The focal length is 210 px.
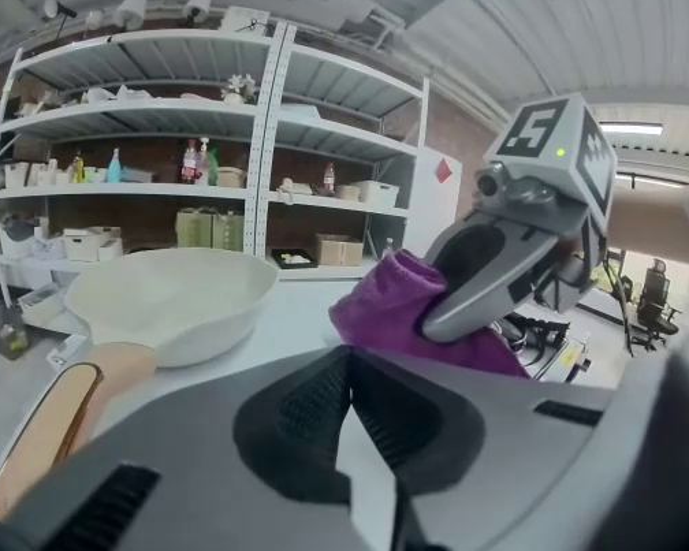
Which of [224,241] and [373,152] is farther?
[373,152]

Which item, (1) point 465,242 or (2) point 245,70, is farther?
(2) point 245,70

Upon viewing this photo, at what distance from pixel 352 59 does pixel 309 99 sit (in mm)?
693

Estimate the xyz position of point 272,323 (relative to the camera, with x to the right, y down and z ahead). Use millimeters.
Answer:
(-123, 85, 347)

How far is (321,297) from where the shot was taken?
0.475 metres

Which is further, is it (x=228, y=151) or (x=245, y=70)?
(x=228, y=151)

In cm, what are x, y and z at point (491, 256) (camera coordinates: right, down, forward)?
(10.1, -1.1, 12.4)

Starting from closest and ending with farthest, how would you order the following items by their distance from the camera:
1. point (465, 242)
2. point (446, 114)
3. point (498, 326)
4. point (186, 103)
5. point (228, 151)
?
1. point (465, 242)
2. point (498, 326)
3. point (186, 103)
4. point (228, 151)
5. point (446, 114)

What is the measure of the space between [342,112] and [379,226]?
1077 mm

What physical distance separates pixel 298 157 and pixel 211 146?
0.695 meters

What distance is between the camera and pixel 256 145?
0.842m

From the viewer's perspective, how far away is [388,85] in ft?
3.303

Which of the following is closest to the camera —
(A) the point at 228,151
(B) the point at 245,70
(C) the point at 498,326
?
(C) the point at 498,326

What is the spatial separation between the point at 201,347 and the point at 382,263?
19.9cm

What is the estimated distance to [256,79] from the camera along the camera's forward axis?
3.327 feet

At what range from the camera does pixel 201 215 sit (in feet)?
2.890

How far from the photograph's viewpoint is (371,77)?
91.3 cm

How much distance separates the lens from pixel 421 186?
137.2 centimetres

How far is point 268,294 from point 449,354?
0.210 meters

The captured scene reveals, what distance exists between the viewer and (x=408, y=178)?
1.326m

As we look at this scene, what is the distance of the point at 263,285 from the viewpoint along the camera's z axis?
1.162 feet

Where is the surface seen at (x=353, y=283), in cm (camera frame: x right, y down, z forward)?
(2.5, 2.4, 58.1)

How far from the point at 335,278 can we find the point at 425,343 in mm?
1187
